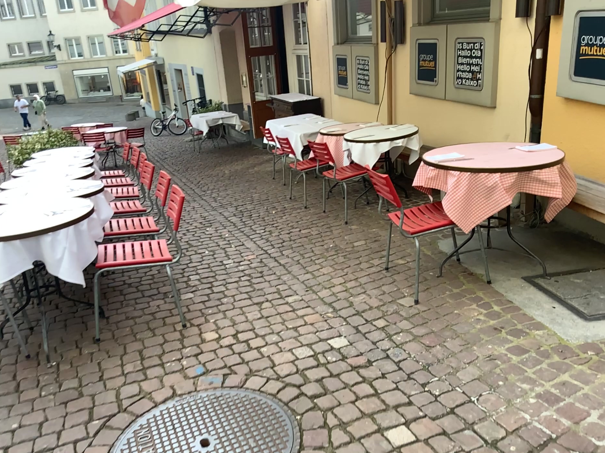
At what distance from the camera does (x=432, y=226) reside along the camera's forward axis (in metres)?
2.92

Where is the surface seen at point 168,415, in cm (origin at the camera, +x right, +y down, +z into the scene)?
(-57, 80, 218)

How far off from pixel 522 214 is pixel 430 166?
1.41 meters

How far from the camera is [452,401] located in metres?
2.12

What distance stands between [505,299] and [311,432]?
1.46 m

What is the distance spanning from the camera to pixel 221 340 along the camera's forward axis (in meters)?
2.80

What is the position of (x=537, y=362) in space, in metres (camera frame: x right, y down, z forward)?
(1.04, 0.60, 2.30)

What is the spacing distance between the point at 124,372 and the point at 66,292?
4.07 feet

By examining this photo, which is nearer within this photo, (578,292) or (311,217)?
(578,292)

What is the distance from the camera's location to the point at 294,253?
407cm

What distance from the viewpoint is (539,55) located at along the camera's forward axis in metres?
3.87

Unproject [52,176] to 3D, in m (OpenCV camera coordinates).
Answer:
(-1.98, -0.40, 4.07)

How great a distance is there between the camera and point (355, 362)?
2.47 m

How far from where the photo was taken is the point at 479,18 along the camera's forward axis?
14.4ft

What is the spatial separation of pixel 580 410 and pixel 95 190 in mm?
3090

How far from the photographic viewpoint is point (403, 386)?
225cm

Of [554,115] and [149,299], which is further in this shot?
[554,115]

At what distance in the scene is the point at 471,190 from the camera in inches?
114

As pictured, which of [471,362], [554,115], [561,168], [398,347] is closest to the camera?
[471,362]

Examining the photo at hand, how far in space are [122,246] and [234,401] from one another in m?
1.38

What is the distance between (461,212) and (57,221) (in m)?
2.19

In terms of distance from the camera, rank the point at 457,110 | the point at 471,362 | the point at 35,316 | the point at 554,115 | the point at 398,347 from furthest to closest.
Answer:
the point at 457,110, the point at 554,115, the point at 35,316, the point at 398,347, the point at 471,362

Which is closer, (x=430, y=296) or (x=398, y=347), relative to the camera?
(x=398, y=347)
